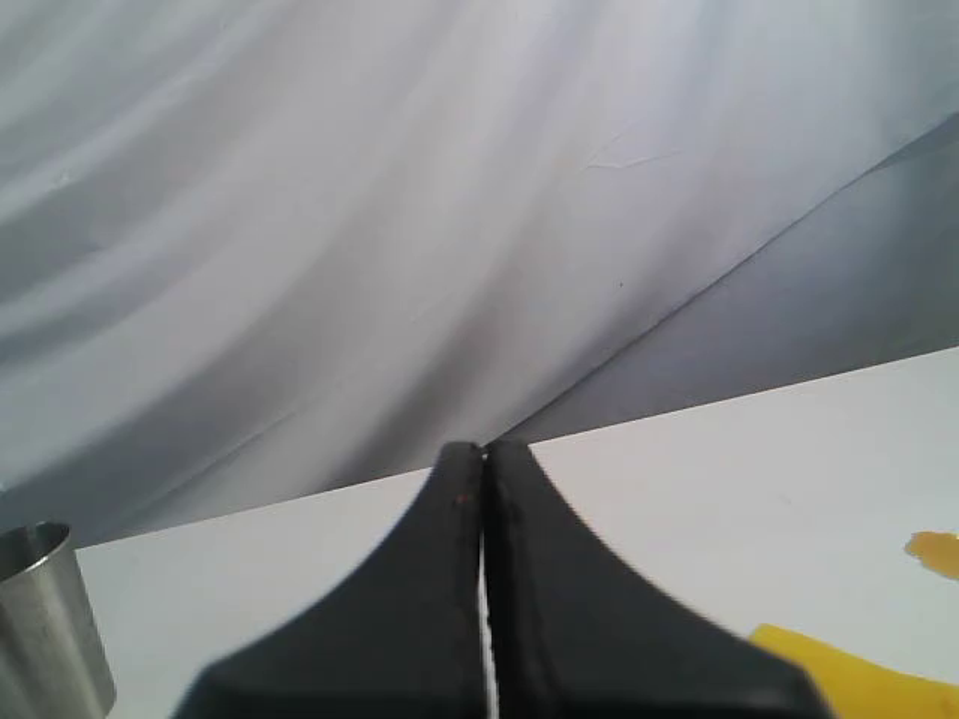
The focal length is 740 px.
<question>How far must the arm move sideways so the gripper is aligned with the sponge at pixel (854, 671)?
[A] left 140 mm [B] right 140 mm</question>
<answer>[B] right 140 mm</answer>
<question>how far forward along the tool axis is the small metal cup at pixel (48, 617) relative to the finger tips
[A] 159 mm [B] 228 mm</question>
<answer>[A] 159 mm</answer>
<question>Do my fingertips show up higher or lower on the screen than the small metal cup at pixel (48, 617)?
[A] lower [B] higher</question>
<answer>[B] higher</answer>
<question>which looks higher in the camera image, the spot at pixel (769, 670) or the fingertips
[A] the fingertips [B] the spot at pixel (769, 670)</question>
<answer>[A] the fingertips</answer>
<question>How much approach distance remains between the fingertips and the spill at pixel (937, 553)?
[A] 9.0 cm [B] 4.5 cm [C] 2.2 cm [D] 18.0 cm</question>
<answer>[D] 18.0 cm</answer>
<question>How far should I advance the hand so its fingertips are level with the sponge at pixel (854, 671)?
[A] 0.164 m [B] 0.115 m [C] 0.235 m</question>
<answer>[B] 0.115 m</answer>
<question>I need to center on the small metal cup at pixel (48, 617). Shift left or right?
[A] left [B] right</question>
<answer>[A] left</answer>
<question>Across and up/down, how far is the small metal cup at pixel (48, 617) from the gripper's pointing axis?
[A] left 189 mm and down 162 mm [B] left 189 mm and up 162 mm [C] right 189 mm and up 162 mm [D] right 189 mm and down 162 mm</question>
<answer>[A] left 189 mm and down 162 mm</answer>
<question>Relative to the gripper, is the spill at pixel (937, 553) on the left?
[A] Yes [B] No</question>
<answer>[B] No</answer>
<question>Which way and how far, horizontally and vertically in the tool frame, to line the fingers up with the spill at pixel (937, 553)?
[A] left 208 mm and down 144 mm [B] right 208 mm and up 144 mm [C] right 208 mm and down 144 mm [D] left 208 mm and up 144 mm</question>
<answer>[C] right 208 mm and down 144 mm</answer>
